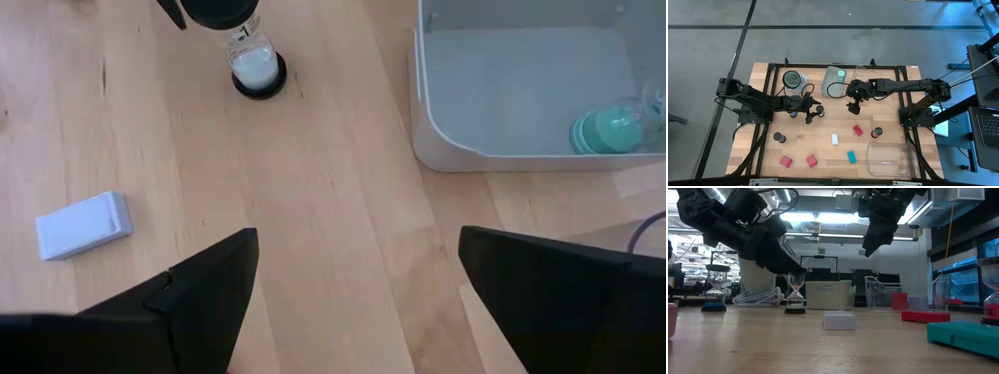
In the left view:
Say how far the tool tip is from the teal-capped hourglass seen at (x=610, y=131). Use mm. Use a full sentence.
The distance from the fingertips to the teal-capped hourglass seen at (x=610, y=131) is 231 millimetres.
